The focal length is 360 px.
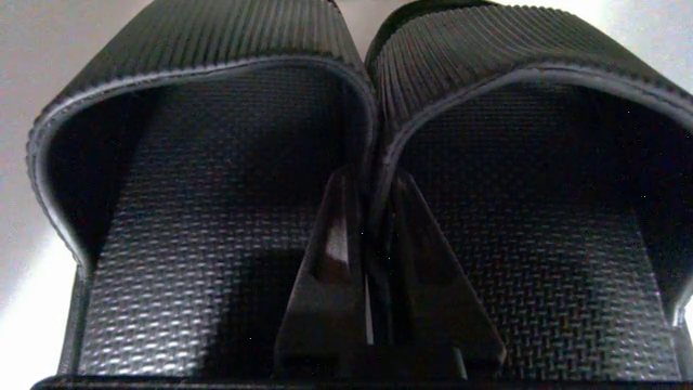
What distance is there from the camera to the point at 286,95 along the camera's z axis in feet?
0.632

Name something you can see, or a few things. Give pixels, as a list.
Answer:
- black slippers [206,206]
